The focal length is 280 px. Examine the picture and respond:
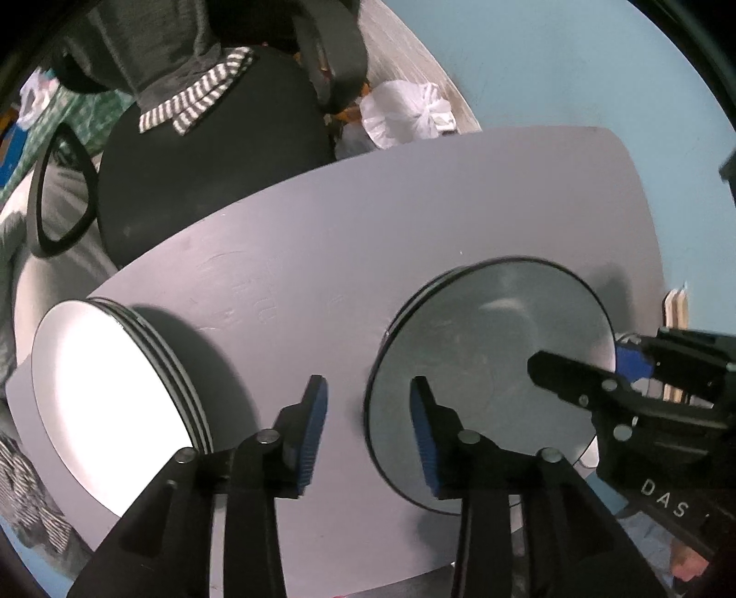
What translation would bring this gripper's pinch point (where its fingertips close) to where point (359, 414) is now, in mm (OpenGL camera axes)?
(-3, -35, -49)

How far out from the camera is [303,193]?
0.548 ft

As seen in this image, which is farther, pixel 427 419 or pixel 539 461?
pixel 427 419

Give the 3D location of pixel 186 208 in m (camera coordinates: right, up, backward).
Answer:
(-0.286, 0.162, -0.362)

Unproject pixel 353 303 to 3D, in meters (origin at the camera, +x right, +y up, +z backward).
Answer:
(-0.007, 0.004, -0.175)

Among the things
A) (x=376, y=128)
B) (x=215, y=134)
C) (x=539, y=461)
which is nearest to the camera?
(x=539, y=461)

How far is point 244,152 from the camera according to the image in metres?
0.36

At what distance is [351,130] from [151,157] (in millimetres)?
438

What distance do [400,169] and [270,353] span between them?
14.8 centimetres

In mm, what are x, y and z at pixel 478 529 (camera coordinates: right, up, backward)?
(24, -47, -43)

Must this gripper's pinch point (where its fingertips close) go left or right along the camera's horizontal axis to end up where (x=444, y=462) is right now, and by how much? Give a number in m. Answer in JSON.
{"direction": "right", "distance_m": 0.022}

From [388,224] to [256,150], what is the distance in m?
0.33

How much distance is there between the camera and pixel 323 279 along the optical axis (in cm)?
17.2

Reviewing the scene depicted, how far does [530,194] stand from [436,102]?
0.45 metres

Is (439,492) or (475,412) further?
(475,412)

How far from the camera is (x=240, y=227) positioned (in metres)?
0.16

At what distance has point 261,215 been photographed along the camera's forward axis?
0.17m

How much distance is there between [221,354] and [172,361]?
0.04 m

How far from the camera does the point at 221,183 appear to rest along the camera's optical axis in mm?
366

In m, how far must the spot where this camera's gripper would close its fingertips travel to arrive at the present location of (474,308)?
0.06

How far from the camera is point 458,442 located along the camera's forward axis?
74 millimetres

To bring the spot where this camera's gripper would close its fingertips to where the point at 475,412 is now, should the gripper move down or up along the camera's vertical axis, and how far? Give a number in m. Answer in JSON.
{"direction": "down", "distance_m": 0.024}

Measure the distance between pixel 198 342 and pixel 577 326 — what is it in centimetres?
22.5

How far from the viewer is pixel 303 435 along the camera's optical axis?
7.9 cm

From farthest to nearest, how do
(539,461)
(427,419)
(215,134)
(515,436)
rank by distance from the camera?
(215,134)
(515,436)
(427,419)
(539,461)

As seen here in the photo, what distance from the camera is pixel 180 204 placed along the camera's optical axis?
0.36m

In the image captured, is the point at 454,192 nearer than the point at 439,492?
No
